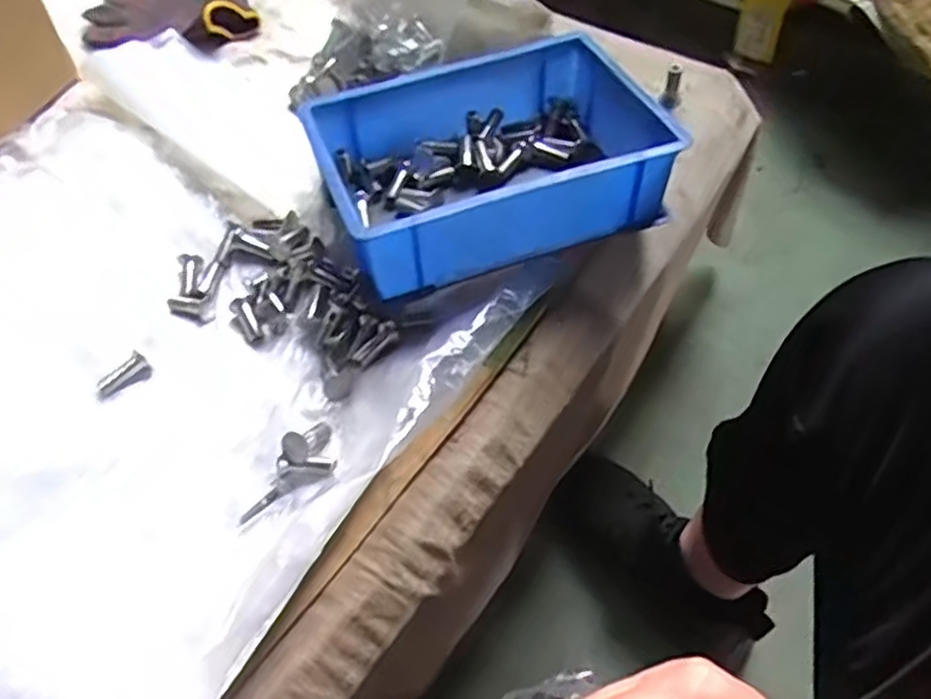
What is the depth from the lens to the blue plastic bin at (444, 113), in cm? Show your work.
Opposite edges: (336, 208), (667, 110)
Actual size across the line of sight: about 25.9 cm
Size in pixels = sqrt((667 - 336)^2 + (208 - 110)^2) = 345 px
Focal length: about 700 px
Depth = focal length * actual size / size in pixels = 700 * 25.9 / 345 = 52.6 cm
